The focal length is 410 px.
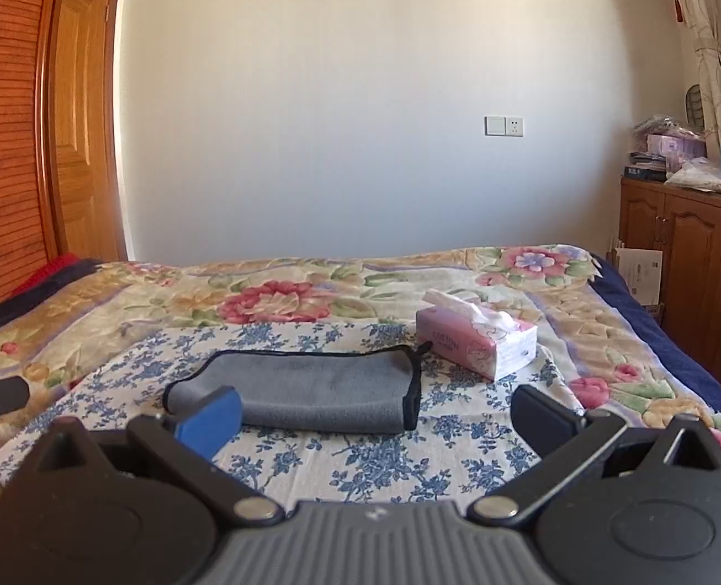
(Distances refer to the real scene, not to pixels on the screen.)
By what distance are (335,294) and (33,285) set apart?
0.815 meters

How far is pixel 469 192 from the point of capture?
1715mm

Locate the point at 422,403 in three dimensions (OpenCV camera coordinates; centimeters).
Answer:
(7.0, 12.9, 45.6)

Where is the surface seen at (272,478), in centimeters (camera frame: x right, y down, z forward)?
(-8.2, 17.1, 34.2)

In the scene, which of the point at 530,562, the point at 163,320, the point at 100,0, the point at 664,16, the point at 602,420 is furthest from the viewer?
the point at 100,0

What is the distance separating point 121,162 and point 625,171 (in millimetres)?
2522

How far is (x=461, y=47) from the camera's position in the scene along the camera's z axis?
1.515 metres

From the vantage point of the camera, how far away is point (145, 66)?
65.87 inches

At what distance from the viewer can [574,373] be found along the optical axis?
51.8cm

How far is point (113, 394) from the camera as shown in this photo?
1.586 ft

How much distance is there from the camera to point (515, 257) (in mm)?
1009

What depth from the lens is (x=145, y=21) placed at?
62.60 inches

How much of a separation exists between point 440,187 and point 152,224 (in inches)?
57.98

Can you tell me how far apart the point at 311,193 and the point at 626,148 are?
1.501m

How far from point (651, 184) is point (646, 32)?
2.807 ft

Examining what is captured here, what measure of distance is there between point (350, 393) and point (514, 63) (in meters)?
1.674

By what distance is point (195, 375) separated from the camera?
51.1 centimetres

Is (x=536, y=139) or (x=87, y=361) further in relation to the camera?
(x=536, y=139)

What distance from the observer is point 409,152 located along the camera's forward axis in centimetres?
169.7

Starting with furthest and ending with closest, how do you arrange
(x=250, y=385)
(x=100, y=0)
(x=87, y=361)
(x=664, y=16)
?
(x=100, y=0), (x=664, y=16), (x=87, y=361), (x=250, y=385)

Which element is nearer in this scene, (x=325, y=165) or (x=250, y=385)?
(x=250, y=385)

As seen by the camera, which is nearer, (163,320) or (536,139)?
(163,320)

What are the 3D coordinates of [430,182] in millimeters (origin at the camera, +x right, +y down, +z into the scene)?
(303, -481, 1727)
